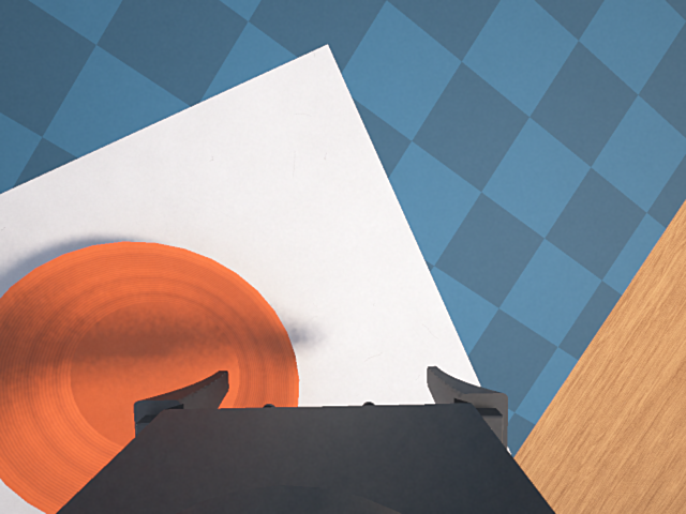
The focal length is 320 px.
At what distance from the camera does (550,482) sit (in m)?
1.16

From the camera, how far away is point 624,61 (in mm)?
211

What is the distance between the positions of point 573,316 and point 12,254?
13.97 inches

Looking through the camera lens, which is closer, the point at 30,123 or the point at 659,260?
the point at 30,123

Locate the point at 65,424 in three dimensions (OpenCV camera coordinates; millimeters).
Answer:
(-159, 96, 183)

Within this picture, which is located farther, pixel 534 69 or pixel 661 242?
pixel 661 242

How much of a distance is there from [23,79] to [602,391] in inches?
62.19

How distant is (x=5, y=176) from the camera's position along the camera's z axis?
17.1cm

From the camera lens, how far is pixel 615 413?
3.820 feet

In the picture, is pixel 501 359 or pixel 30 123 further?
pixel 501 359

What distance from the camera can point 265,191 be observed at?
0.19m

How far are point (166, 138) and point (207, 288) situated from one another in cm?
8.7

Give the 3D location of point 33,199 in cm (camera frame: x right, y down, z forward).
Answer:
(-16.8, -3.1, 17.4)

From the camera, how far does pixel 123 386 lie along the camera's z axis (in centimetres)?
18.8

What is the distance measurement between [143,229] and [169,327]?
0.06 m

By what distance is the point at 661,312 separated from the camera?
113.7 cm

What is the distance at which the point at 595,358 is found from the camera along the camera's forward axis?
1.12 meters
